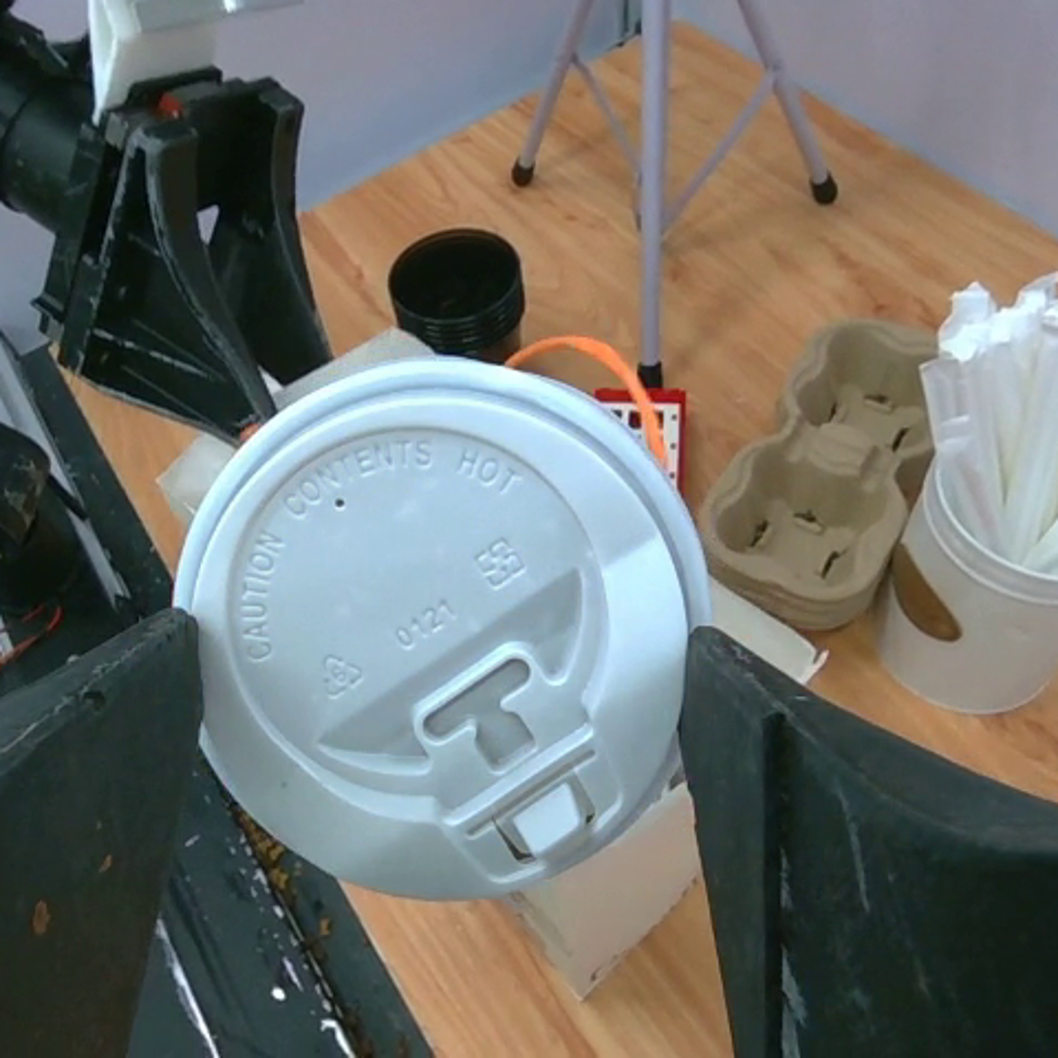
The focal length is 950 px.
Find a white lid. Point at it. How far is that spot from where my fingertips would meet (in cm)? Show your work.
Where the fingertips would meet: at (439, 638), depth ≈ 14.9 cm
White lid: at (444, 574), depth ≈ 14.4 cm
Ahead = object depth - fingertip depth = 14.4 - 14.9 = -0.5 cm
Right of the fingertips ≈ 0.1 cm
Down from the fingertips ≈ -1.0 cm
Total distance = √(ahead² + right² + down²) = √((-0.5)² + 0.1² + (-1.0)²) = 1.1 cm
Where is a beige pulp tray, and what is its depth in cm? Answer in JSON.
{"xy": [801, 519], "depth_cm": 58.8}
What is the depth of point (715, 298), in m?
0.746
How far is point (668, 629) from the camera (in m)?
0.141
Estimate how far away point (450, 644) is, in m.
0.145
